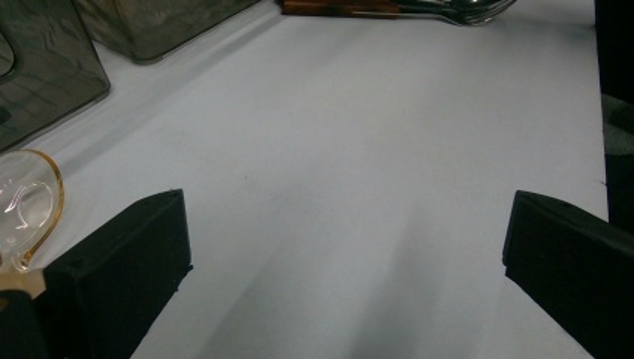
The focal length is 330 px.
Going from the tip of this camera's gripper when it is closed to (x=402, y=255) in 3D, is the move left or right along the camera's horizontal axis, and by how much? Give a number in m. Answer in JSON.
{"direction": "right", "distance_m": 0.028}

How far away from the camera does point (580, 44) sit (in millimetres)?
286

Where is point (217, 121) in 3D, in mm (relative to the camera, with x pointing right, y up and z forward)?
(-54, 32, 177)

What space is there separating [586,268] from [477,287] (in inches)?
3.11

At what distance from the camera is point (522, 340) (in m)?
0.124

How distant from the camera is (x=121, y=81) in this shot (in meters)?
0.188

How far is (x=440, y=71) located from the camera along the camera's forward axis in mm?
233

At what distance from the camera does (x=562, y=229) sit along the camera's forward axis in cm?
6.6

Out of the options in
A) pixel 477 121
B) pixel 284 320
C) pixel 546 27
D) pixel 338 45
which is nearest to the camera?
pixel 284 320

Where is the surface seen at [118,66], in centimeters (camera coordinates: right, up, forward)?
(-12.1, 6.9, 19.6)

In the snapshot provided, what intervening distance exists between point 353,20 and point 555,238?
24.5 centimetres

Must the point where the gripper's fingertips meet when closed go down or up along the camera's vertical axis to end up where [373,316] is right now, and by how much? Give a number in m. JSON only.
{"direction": "down", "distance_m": 0.045}

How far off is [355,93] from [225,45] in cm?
9.7

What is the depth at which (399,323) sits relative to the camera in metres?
0.123

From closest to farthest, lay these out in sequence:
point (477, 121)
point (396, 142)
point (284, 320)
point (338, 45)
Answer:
point (284, 320) → point (396, 142) → point (477, 121) → point (338, 45)

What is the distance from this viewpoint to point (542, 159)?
0.189 metres

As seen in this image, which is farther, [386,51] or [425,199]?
[386,51]

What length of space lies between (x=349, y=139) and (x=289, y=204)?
54 millimetres

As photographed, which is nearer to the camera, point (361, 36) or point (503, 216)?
point (503, 216)

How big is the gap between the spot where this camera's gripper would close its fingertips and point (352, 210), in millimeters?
40

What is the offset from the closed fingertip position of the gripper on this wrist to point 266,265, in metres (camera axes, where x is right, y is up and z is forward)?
(-0.030, -0.027, 0.017)

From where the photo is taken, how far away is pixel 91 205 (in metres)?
0.138

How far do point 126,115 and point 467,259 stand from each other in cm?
18.4

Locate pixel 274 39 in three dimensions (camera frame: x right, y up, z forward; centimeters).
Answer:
(-3.1, 10.1, 23.4)

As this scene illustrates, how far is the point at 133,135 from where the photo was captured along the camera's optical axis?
0.540ft

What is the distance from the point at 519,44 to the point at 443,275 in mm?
239
